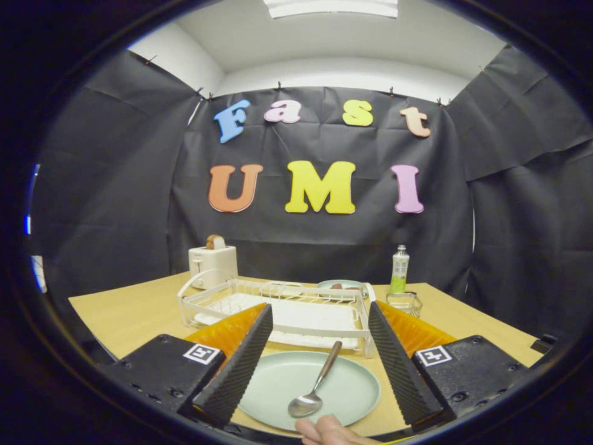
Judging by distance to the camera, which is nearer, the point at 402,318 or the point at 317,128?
the point at 402,318

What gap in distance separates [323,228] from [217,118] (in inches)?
41.50

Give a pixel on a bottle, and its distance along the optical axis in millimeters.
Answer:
[399, 269], 593 millimeters

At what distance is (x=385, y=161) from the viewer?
912 millimetres

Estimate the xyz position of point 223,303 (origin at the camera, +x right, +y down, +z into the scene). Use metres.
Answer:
(-0.199, 0.238, 0.454)

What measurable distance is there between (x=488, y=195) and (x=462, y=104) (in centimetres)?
71.6

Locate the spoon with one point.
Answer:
(306, 405)

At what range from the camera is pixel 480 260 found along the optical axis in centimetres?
66.3

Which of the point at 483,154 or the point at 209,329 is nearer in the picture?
the point at 209,329

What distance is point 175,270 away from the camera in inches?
37.40

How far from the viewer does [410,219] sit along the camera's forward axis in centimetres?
85.2

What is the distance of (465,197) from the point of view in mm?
790

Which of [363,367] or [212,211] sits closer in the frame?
[363,367]

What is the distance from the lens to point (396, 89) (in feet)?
3.131

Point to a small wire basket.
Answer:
(403, 303)

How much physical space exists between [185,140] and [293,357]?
1.353 metres

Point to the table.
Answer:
(128, 315)

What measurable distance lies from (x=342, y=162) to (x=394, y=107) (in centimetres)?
62.3

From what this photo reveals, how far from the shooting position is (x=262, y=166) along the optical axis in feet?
3.250

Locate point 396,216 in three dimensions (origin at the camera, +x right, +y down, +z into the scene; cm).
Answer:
(47.2, -3.5, 86.6)

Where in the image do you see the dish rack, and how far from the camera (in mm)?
(294,309), 459 mm

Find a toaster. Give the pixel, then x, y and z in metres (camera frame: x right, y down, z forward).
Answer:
(212, 264), at (-0.274, 0.152, 0.590)

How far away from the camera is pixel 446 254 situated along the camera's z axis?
785 mm
